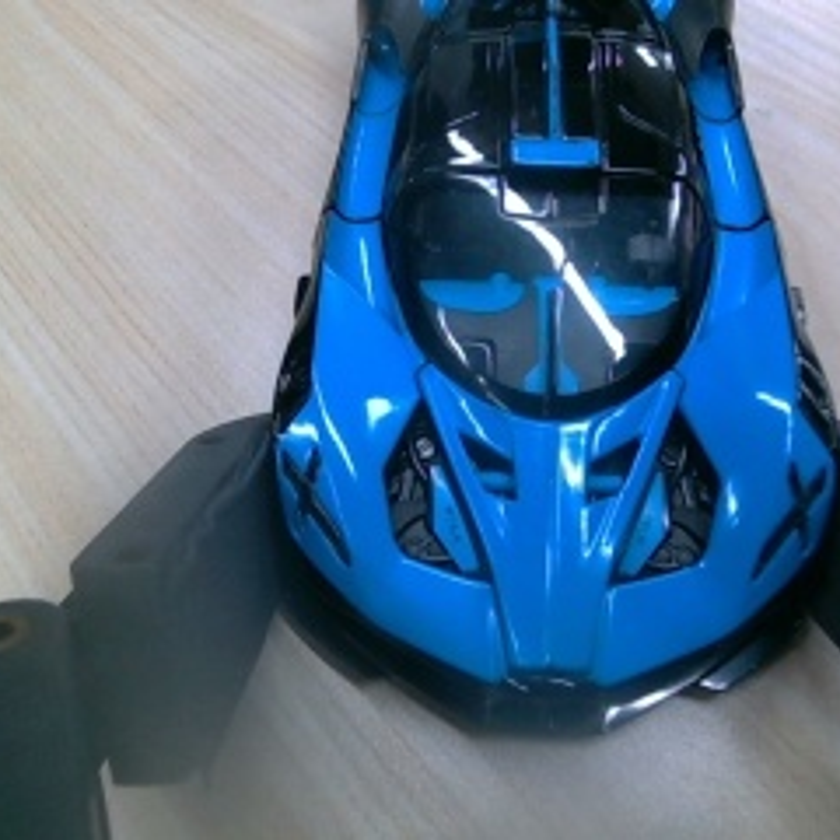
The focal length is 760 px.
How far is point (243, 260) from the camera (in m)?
0.133
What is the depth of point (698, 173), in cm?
9.1
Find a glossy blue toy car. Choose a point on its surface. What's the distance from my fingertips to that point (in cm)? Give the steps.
Where the fingertips would meet: pixel (531, 463), depth ≈ 11.2 cm
Glossy blue toy car: pixel (551, 411), depth ≈ 8.0 cm
Forward = object depth - fingertip depth = 8.0 - 11.2 = -3.2 cm
Right of the fingertips ≈ 0.0 cm
Down from the fingertips ≈ -0.7 cm
Distance = sqrt(forward^2 + right^2 + down^2) = sqrt((-3.2)^2 + 0.0^2 + (-0.7)^2) = 3.3 cm
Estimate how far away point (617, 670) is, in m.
0.082
